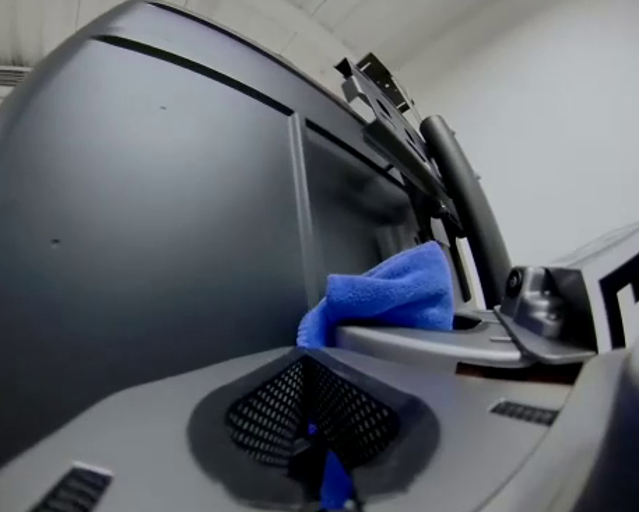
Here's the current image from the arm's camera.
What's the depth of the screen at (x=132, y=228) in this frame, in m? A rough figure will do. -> Looks like 0.09 m.
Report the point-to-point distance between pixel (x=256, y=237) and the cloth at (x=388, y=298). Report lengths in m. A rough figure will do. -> The distance is about 0.09 m.
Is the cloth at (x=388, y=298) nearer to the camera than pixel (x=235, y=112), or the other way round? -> I'd say the cloth at (x=388, y=298).
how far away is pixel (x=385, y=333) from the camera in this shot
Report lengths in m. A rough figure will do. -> Looks like 0.10 m.
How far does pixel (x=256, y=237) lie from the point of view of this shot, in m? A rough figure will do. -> Somewhere near 0.14 m.
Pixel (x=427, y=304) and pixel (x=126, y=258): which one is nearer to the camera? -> Pixel (x=126, y=258) is nearer the lens.
